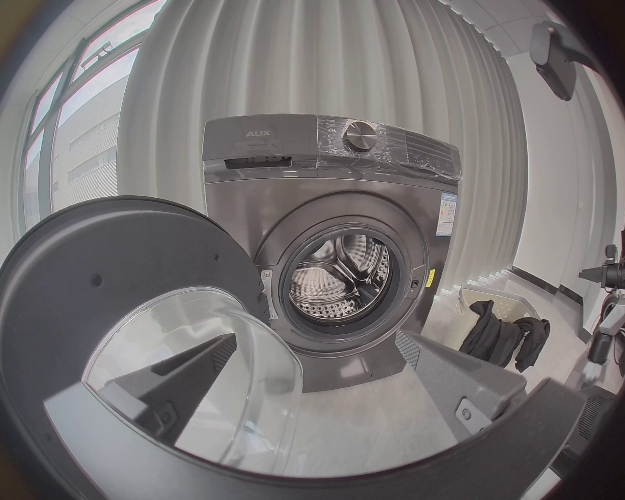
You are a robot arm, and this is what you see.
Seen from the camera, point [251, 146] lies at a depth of 25.7 centimeters.
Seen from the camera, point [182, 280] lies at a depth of 13.6 centimeters.
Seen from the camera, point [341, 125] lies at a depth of 26.9 centimeters.
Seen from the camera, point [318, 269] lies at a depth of 68.5 centimeters.
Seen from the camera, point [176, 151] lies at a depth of 54.2 centimeters.
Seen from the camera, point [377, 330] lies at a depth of 45.2 centimeters.
